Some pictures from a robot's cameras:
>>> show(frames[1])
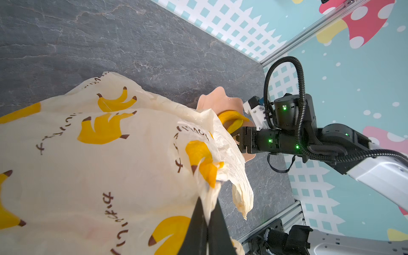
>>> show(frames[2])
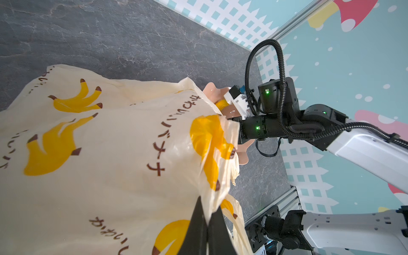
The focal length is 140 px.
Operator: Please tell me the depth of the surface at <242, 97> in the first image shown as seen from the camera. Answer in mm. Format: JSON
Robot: {"result_mm": 633}
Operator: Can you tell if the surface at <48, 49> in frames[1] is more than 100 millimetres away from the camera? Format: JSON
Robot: {"result": true}
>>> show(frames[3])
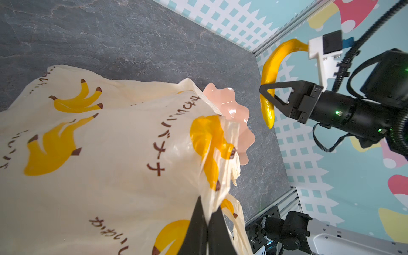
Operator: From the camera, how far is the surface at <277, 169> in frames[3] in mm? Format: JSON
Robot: {"result_mm": 650}
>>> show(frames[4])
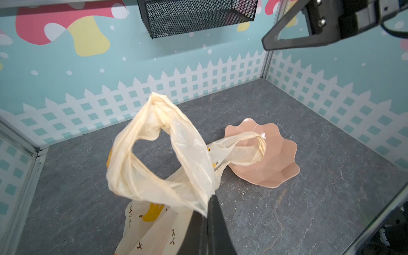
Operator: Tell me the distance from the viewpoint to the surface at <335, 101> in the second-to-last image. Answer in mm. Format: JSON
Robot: {"result_mm": 246}
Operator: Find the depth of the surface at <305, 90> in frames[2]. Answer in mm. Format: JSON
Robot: {"result_mm": 674}
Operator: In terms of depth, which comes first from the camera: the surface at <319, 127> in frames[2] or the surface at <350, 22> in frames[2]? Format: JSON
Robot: {"result": "surface at <319, 127> in frames[2]"}
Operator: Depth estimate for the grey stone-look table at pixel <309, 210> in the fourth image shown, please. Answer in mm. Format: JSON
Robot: {"result_mm": 400}
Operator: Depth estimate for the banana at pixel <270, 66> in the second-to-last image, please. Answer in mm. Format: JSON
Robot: {"result_mm": 296}
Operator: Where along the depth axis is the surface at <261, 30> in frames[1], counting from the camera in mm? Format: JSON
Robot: {"result_mm": 678}
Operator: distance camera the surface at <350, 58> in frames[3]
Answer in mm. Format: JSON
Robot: {"result_mm": 235}
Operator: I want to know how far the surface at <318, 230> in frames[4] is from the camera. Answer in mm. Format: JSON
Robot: {"result_mm": 369}
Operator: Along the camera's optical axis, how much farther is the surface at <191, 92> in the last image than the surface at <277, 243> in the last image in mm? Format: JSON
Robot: {"result_mm": 424}
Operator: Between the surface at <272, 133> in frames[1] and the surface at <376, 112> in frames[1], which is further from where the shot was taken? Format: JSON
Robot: {"result": "surface at <376, 112> in frames[1]"}
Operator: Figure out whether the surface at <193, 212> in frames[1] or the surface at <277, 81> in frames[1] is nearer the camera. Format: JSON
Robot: {"result": "surface at <193, 212> in frames[1]"}
